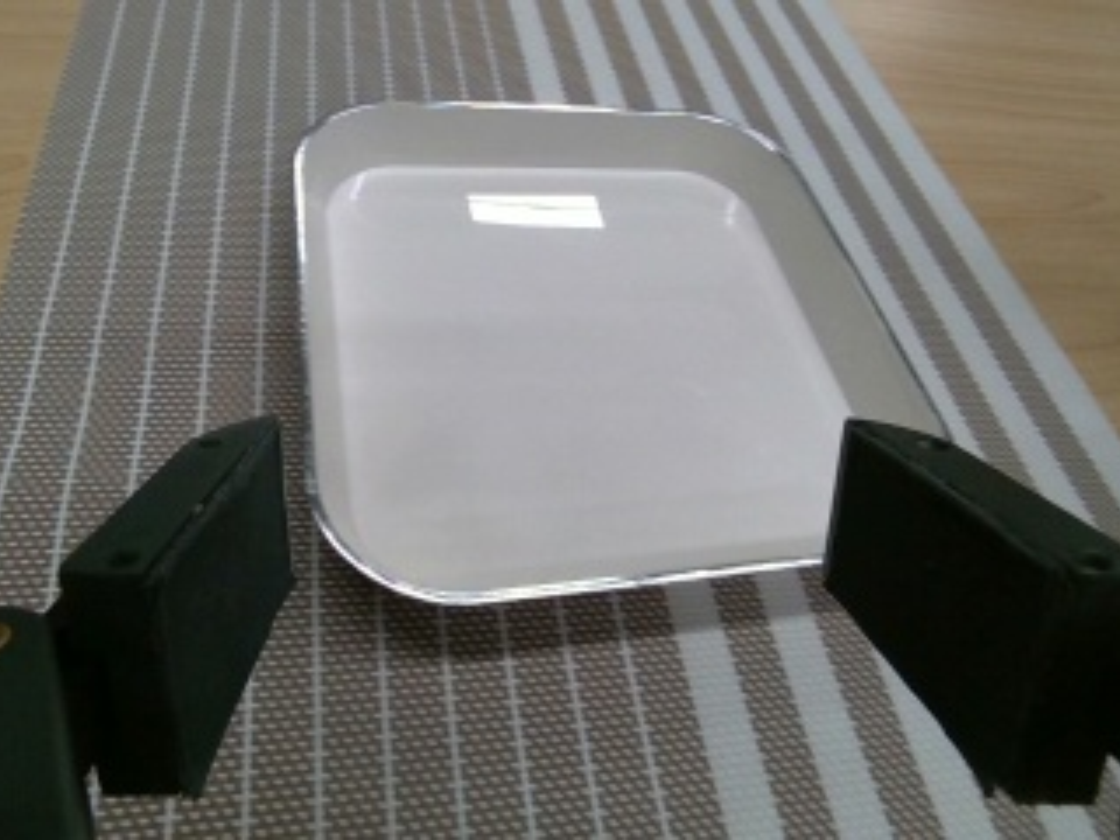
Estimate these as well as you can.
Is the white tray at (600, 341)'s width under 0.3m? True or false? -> True
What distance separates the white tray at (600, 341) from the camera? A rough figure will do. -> 0.21m
